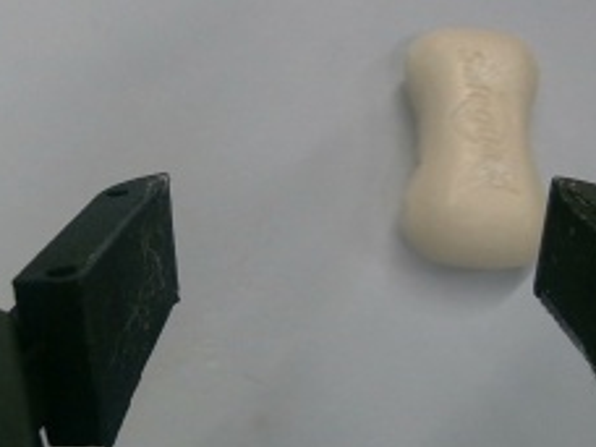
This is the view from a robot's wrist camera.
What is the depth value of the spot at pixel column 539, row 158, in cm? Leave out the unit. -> 22.5
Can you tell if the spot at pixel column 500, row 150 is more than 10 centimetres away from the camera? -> Yes.
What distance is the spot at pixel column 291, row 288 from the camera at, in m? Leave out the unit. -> 0.204
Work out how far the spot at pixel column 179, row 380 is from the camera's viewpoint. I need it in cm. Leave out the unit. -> 19.2
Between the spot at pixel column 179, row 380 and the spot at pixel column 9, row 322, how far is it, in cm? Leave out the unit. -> 12.4
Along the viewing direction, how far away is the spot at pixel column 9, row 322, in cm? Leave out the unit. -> 7.5
